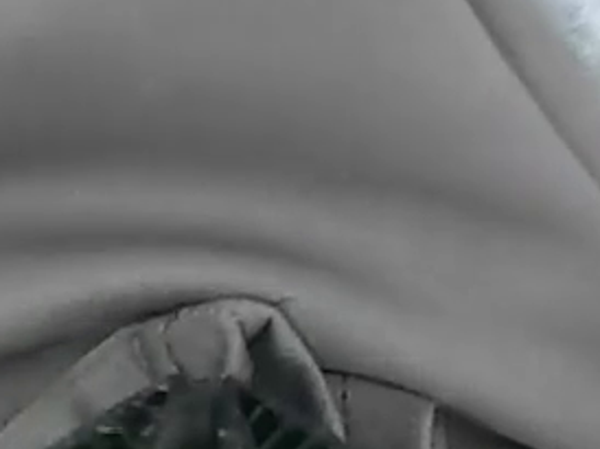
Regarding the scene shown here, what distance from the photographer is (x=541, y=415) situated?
0.141 m

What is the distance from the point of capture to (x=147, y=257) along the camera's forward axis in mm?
136

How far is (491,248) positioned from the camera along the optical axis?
0.455 feet

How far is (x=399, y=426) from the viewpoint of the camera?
0.144 metres

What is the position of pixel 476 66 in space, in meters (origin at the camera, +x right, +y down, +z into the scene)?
(0.023, -0.021, 0.133)

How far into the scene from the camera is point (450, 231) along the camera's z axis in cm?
13.8

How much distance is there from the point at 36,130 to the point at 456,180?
0.057m

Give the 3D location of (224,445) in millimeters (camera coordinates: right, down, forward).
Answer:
(-9, 27, 121)

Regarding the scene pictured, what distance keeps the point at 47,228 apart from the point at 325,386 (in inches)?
1.77

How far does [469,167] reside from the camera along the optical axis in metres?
0.135

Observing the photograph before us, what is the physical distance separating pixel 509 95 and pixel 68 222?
0.202 ft

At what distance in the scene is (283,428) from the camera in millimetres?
117

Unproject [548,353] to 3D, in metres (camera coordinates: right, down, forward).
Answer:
(0.035, 0.018, 0.141)

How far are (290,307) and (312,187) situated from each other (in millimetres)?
17

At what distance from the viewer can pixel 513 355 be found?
14.1cm

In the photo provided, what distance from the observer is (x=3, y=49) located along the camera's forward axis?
0.127 meters
